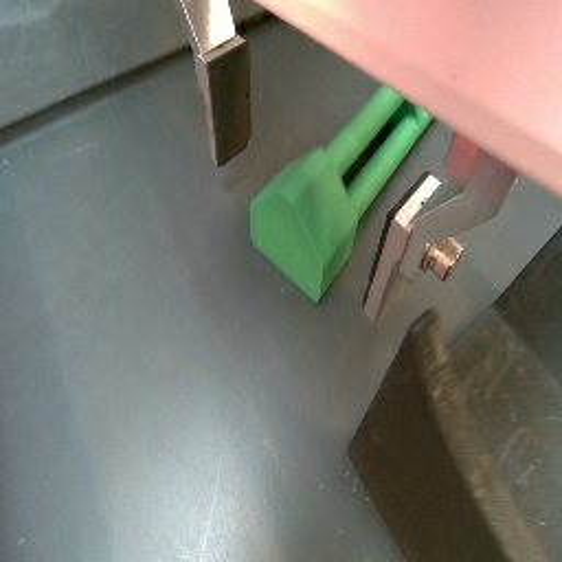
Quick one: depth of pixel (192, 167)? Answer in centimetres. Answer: Roughly 18.9 centimetres.
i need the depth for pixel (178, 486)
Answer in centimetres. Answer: I'd say 12.3 centimetres.
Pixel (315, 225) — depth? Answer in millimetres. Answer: Maybe 133 millimetres.
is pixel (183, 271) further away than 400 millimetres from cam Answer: nope
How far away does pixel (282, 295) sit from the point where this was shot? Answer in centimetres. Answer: 15.4 centimetres.
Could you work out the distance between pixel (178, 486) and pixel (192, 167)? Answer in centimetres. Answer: Approximately 12.2 centimetres.
